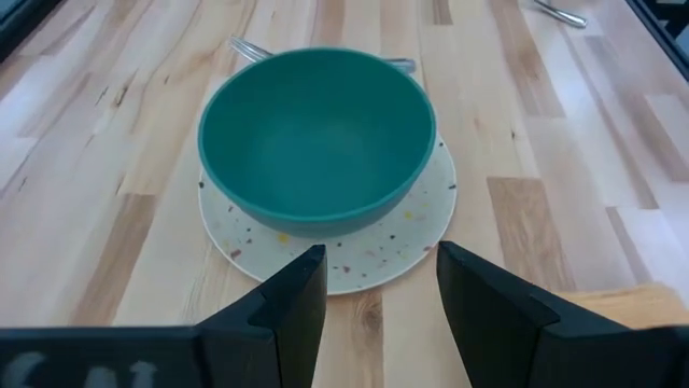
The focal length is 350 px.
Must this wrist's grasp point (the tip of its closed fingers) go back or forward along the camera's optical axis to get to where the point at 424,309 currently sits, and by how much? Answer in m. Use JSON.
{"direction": "forward", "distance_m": 0.119}

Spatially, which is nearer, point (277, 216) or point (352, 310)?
point (277, 216)

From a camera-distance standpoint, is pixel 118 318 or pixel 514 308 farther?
pixel 118 318

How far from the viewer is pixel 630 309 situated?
19.4cm

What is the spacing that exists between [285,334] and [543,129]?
33.5cm

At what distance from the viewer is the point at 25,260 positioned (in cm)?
24.4

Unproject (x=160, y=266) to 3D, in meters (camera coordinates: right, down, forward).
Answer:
(-0.131, 0.049, 0.243)

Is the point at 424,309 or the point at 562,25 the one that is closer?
the point at 424,309

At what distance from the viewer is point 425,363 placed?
21.0 centimetres

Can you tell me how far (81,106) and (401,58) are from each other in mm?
324

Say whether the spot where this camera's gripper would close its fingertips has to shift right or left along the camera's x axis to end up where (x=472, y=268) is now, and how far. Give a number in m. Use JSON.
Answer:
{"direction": "right", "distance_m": 0.020}

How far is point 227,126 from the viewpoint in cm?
23.9

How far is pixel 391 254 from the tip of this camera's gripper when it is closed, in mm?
138

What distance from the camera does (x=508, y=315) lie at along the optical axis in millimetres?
67

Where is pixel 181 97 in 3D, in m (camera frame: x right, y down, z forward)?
(-0.164, -0.098, 0.341)

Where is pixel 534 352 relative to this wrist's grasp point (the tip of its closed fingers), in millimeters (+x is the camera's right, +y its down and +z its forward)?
(22, 8, -50)

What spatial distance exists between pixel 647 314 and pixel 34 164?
454 millimetres

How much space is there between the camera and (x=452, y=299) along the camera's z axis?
0.094 m

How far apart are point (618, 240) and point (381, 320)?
0.622 ft

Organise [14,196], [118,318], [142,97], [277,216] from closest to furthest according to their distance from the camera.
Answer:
[277,216] < [118,318] < [14,196] < [142,97]

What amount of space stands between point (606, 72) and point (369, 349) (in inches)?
15.08

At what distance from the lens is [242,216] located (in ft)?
0.860

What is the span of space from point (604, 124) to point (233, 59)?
0.378m

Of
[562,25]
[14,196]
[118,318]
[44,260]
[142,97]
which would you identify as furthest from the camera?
[562,25]

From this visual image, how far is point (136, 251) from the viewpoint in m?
0.249

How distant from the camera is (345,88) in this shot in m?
0.275

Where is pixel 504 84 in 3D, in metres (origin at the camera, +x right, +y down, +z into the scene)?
(0.161, -0.116, 0.357)
